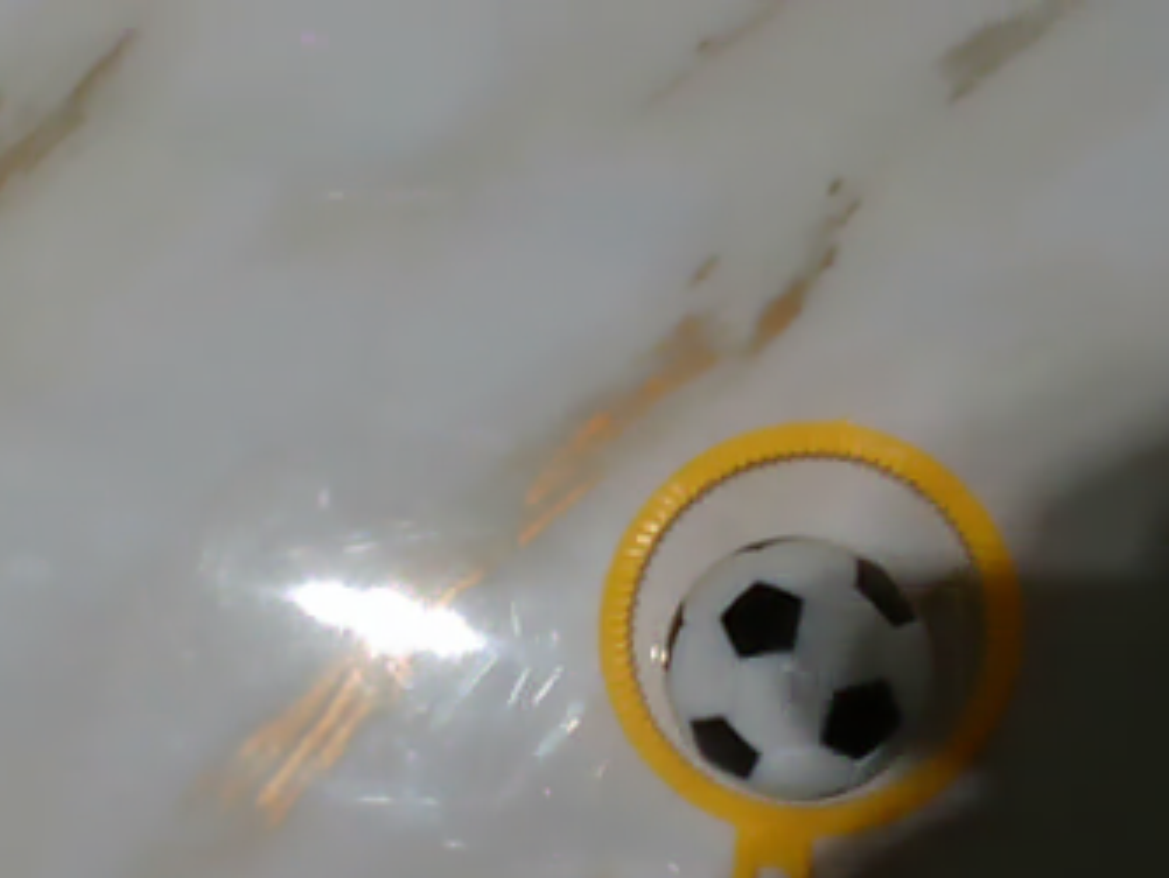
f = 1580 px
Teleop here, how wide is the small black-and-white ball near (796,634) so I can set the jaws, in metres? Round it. I'd estimate 0.03 m.
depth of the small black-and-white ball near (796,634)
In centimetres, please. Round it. The depth is 20 cm.
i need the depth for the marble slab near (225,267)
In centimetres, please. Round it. Roughly 23 cm from the viewpoint.
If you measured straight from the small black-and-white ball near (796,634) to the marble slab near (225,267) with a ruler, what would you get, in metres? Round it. Best guess: 0.10 m.
